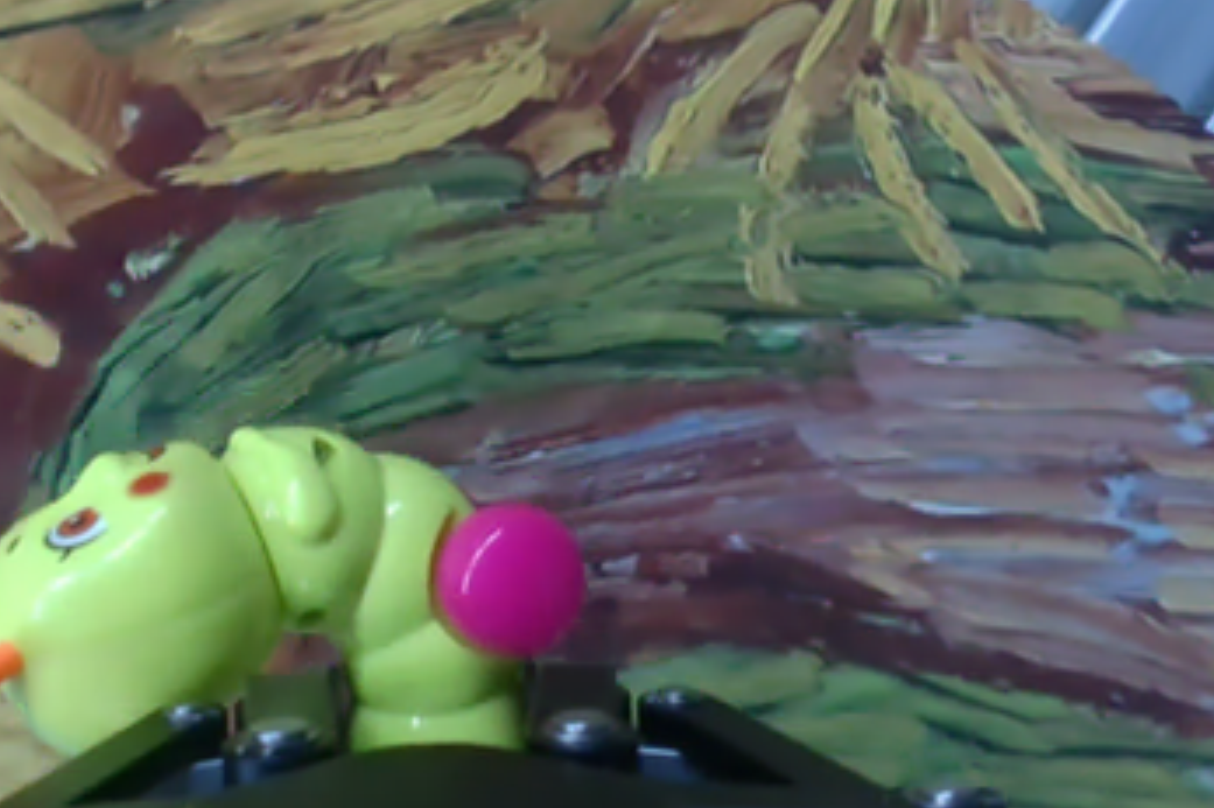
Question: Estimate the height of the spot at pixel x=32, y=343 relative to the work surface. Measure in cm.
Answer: 0.0

